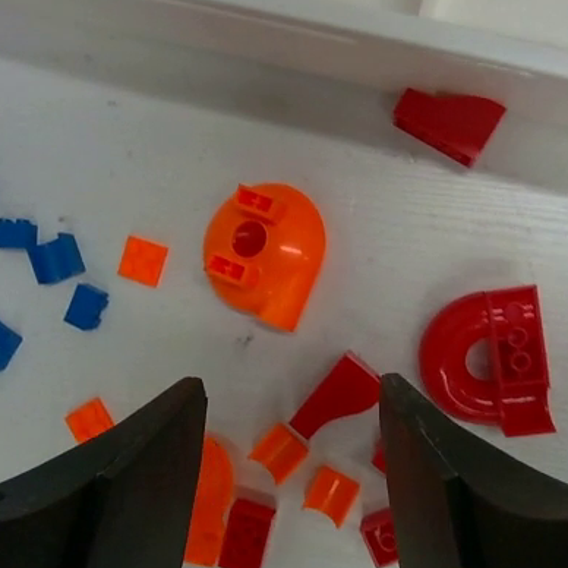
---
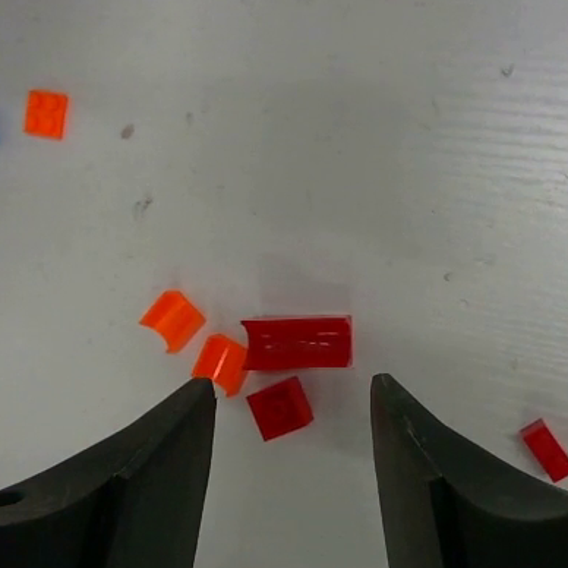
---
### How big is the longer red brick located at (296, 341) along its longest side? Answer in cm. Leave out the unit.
3.3

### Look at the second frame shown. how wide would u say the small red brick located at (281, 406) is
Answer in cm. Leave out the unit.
1.9

